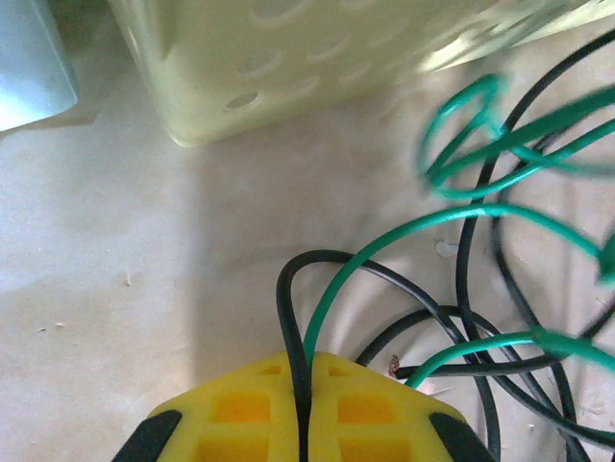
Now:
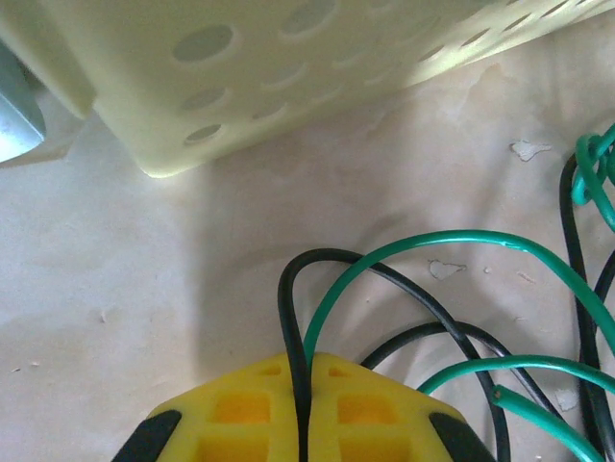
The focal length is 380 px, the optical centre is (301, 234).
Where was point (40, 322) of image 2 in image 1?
[66, 284]
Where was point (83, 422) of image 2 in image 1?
[107, 383]
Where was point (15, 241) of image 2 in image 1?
[42, 202]
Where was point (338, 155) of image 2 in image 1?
[353, 137]
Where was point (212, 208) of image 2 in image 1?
[236, 180]
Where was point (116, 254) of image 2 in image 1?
[142, 220]
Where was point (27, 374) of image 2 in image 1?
[52, 335]
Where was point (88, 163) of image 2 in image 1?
[116, 130]
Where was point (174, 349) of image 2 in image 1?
[197, 315]
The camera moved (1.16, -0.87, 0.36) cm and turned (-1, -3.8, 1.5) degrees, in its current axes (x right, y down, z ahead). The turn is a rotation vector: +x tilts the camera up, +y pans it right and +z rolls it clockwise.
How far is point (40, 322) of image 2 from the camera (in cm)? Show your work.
Same point in image 1: (66, 284)
Lens distortion: small
Corrected for the turn = (66, 284) rotated by (1, 3.8, -1.5) degrees = (101, 281)
Parallax in x = 101 - 40 = 61 px
Pixels from centre = 101 - 301 = -200 px
Depth = (focal length * move right - pixels from centre * move ahead) / parallax = (380 * 1.16 - (-200) * 0.36) / 61 = (440.8 - (-72)) / 61 = 512.8 / 61 = 8.4 cm
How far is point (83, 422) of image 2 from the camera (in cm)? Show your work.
Same point in image 1: (107, 383)
Lens distortion: small
Corrected for the turn = (107, 383) rotated by (1, 3.8, -1.5) degrees = (143, 376)
Parallax in x = 143 - 83 = 60 px
Pixels from centre = 143 - 301 = -158 px
Depth = (focal length * move right - pixels from centre * move ahead) / parallax = (380 * 1.16 - (-158) * 0.36) / 60 = (440.8 - (-56.88)) / 60 = 497.68 / 60 = 8.3 cm
